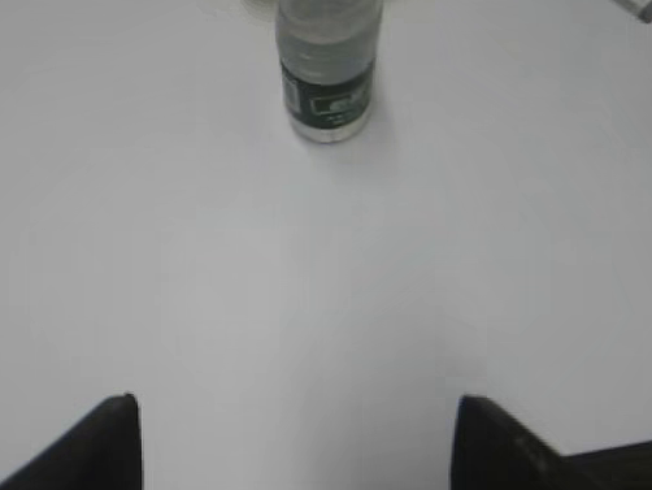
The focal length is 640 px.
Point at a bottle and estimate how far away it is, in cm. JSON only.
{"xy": [326, 20], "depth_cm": 32.9}
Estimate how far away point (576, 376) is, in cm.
38.1
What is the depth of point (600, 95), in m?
0.429
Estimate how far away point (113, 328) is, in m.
0.415
